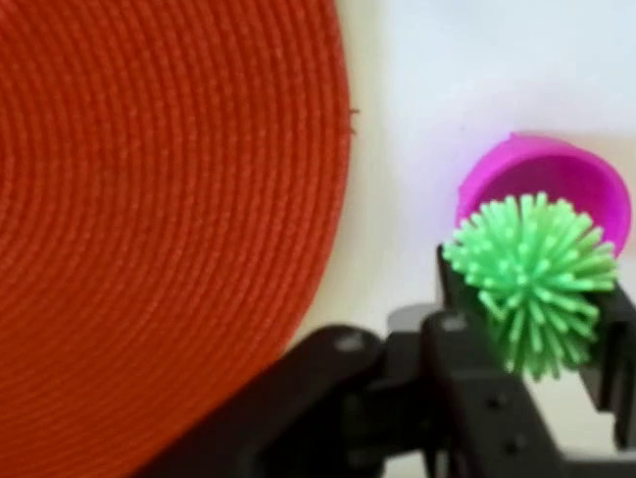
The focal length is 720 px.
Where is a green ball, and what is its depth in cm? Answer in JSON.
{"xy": [536, 279], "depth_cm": 14.2}
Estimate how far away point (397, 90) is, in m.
0.255
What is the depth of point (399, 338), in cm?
12.7
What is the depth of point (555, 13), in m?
0.247
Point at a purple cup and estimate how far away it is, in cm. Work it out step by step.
Location: (580, 185)
Opposite edges: (467, 173), (630, 204)
Apparent size = √((630 - 467)² + (204 - 173)²) = 166 px
Real size ≈ 5.8 cm
Distance from the camera = focal length × real size / apparent size = 720 × 5.8 / 166 = 25.2 cm
